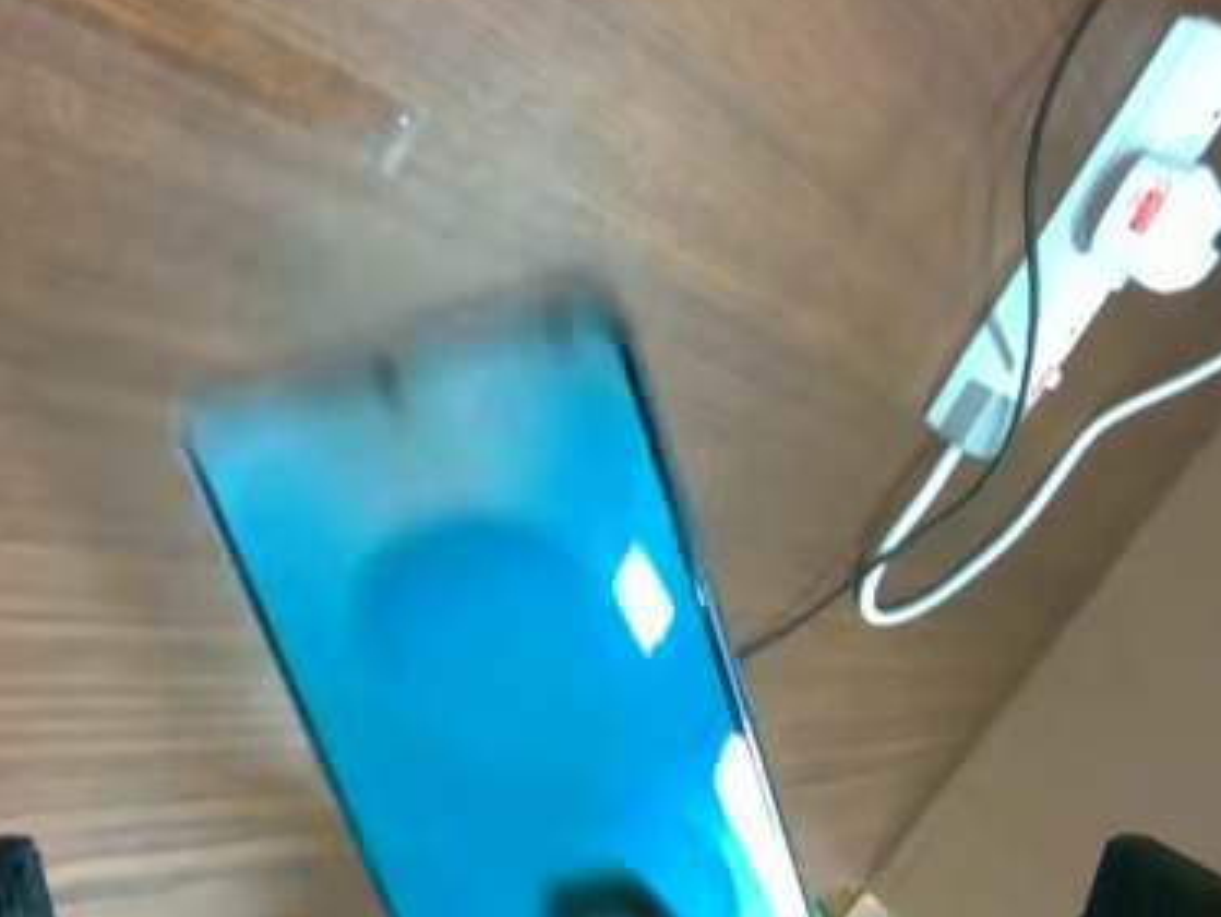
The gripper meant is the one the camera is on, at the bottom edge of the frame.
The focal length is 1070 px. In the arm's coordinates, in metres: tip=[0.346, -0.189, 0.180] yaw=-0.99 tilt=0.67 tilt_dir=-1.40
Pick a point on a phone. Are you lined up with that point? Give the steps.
Phone: pixel (567, 646)
Spot straight below the gripper: (9, 172)
Error right in the picture ≈ 0.037 m
Error up in the picture ≈ -0.036 m
Picture right, in the arm's axes = (cos(yaw), sin(yaw)) = (cos(-0.99), sin(-0.99)) = (0.549, -0.836)
Picture up, in the arm's axes = (-sin(yaw), cos(yaw)) = (0.836, 0.549)
Move = error right × picture right + error up × picture up = 0.037 × (0.549, -0.836) + (-0.036) × (0.836, 0.549) = (-0.010, -0.051) m
Goal = tip + move = (0.346, -0.189) + (-0.010, -0.051) = (0.336, -0.240) m
Distance to move = √((-0.010)² + (-0.051)²) = 0.052 m
Lined up (within 0.02 m)? 0.052 ≥ 0.02, so no
